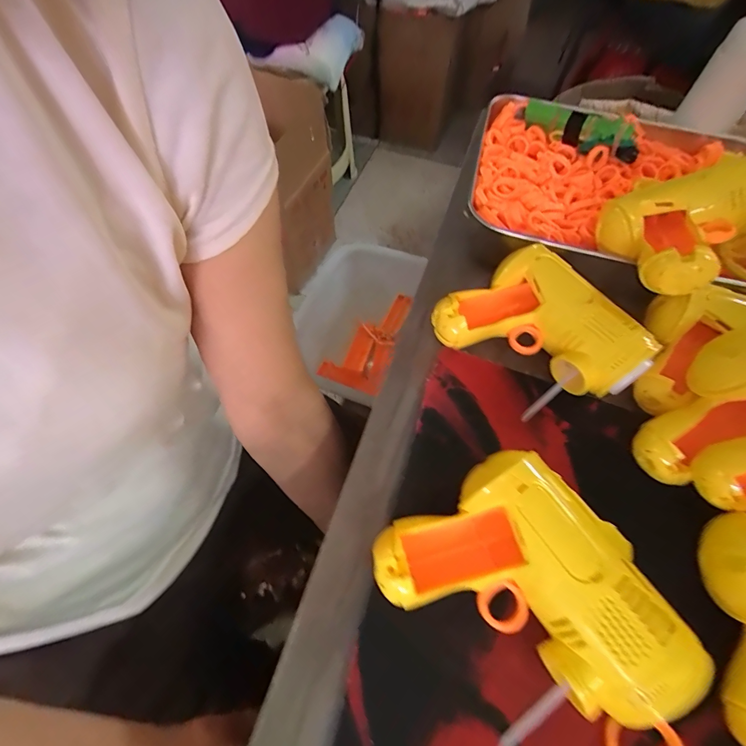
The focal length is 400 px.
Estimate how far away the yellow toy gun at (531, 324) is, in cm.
30.8
